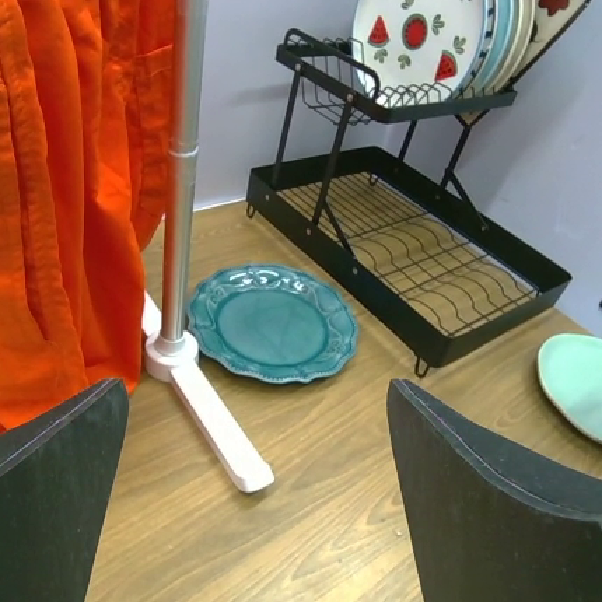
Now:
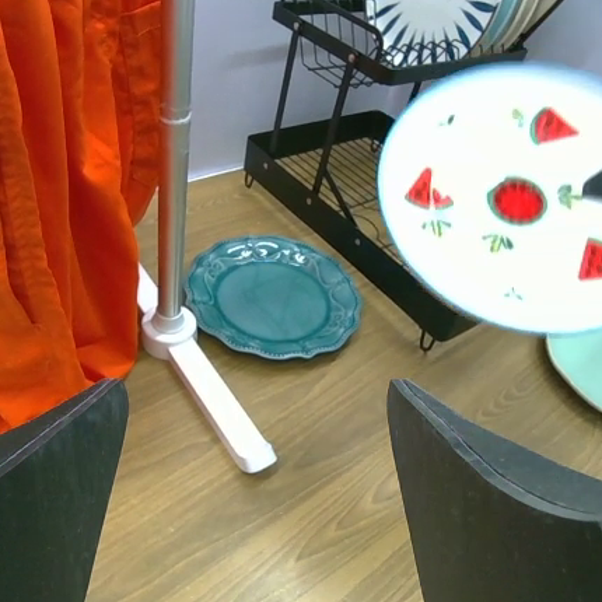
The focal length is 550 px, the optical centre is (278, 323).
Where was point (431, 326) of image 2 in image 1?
[426, 354]
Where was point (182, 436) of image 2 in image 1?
[182, 456]
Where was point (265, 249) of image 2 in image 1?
[265, 277]
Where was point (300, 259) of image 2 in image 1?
[299, 287]
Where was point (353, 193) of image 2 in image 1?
[351, 225]
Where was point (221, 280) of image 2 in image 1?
[223, 306]
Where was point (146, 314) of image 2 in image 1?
[149, 337]
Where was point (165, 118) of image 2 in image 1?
[174, 151]
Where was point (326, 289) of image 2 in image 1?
[324, 316]
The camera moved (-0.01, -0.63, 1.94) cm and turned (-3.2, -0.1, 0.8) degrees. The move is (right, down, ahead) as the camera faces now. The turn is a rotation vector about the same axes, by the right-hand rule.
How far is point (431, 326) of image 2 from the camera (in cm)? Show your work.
Match in image 1: (426, 354)
Lens distortion: small
Without the rotation = (426, 354) rotated by (3.2, 0.1, -0.8) degrees = (427, 321)
Parallax in y = 321 - 326 = -5 px, too small to triangulate
Depth by eye ~ 61.5 cm
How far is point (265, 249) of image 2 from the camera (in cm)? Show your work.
Match in image 1: (265, 277)
Lens distortion: small
Without the rotation = (265, 277) rotated by (3.2, 0.1, -0.8) degrees = (265, 246)
Parallax in y = 246 - 249 = -3 px, too small to triangulate
Depth by eye ~ 69.0 cm
